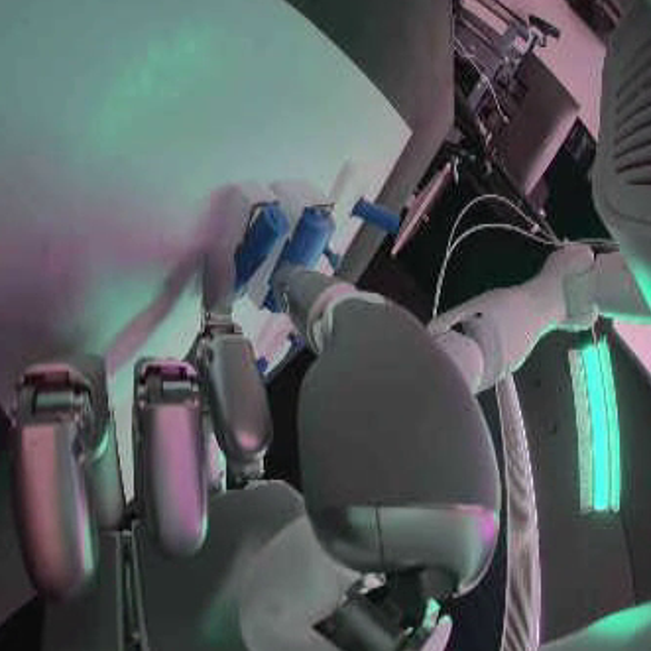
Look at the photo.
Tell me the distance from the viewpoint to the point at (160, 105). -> 57 millimeters
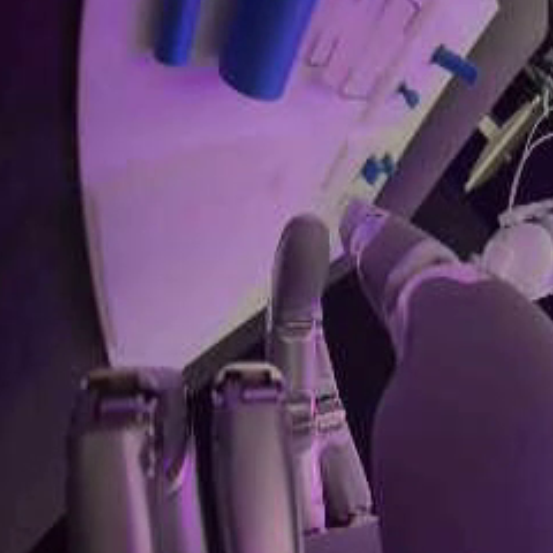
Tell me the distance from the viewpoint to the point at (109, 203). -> 153 millimeters
